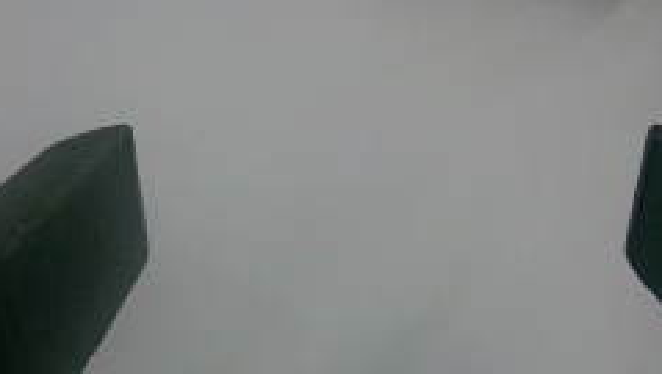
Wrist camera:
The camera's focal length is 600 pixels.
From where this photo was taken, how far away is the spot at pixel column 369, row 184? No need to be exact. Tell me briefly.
24 cm, roughly.
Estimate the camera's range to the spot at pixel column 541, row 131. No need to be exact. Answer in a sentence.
The spot at pixel column 541, row 131 sits about 27 cm away.
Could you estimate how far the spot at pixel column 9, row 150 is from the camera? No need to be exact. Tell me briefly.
Approximately 24 cm.
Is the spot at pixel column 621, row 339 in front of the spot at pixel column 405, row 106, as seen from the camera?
yep
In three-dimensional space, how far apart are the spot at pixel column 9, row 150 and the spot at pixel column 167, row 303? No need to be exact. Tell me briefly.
9 cm
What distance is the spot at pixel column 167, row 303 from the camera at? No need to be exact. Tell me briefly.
20 cm.
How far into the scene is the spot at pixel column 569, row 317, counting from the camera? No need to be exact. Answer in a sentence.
The depth is 21 cm.
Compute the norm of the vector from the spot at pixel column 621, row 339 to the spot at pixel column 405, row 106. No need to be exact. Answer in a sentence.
My estimate is 13 cm.
